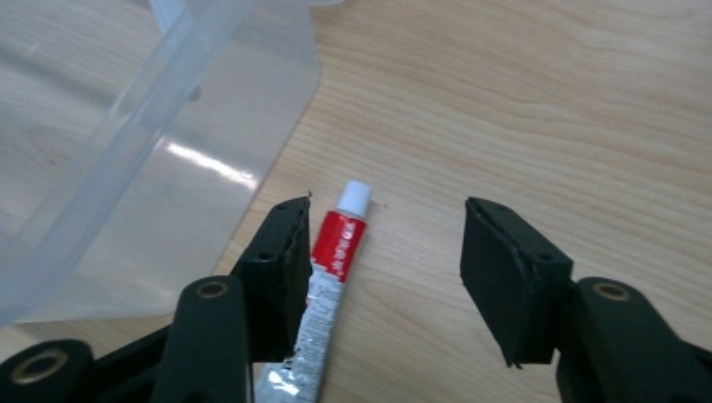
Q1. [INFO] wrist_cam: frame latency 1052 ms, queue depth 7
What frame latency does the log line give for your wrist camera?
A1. 1052 ms

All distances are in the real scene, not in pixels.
Q2. Judging from the image, how far is the point at (138, 39) from the point at (655, 103)? Roughly is fine. Spell it out.
A2. thirty-one centimetres

Q3. Which sits closer to the camera, the tube at (331, 286) or the point at (655, 103), in this frame?
A3. the tube at (331, 286)

Q4. If you stretched a string from the tube at (331, 286) straight to the point at (514, 229), how long would it be? Roughly is fine. Spell it out.
A4. ten centimetres

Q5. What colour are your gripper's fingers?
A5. Black

Q6. how much farther is the point at (145, 52) compared to the point at (514, 229)
Roughly is fine. Spell it out.
A6. fifteen centimetres

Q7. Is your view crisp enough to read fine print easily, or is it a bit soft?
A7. A bit soft and blurry

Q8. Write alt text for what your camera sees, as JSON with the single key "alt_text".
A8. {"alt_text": "A robot gripper's two fingers above a capped tube on a wood-grain surface, next to a translucent plastic container."}

